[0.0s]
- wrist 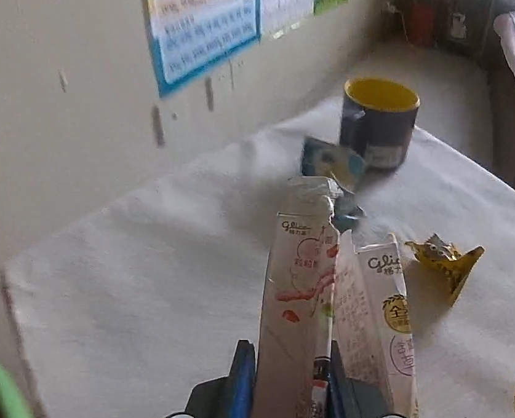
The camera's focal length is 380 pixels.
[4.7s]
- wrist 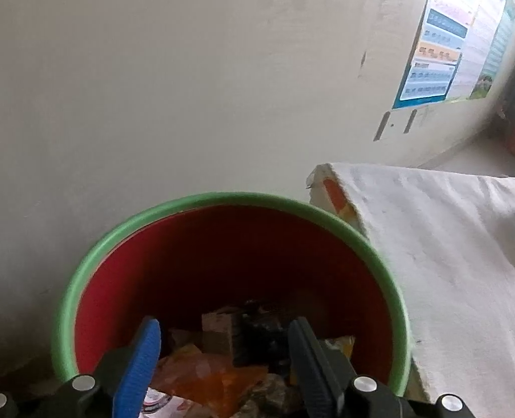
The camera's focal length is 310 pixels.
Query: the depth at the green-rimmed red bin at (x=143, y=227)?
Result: About 0.235 meters.
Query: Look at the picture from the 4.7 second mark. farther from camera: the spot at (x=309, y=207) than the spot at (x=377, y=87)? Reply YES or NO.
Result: NO.
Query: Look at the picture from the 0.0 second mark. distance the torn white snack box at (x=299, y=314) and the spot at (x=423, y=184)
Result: About 0.342 meters.
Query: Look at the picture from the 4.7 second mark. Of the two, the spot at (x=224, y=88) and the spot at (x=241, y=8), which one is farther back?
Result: The spot at (x=224, y=88).
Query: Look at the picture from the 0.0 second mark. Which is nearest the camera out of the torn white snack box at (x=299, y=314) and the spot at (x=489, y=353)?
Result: The torn white snack box at (x=299, y=314).
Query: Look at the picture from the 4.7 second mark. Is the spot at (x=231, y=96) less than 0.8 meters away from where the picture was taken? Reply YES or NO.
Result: YES.
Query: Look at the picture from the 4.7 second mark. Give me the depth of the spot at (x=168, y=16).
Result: About 0.258 meters.
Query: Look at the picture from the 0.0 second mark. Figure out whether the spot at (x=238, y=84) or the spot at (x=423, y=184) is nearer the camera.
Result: The spot at (x=423, y=184).
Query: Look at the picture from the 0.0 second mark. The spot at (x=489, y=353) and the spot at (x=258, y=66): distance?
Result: About 0.909 meters.
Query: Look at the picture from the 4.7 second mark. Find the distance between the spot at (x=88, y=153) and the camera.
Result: About 0.300 meters.
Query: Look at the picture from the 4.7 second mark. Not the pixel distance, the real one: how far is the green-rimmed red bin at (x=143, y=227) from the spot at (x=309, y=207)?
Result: About 0.139 meters.
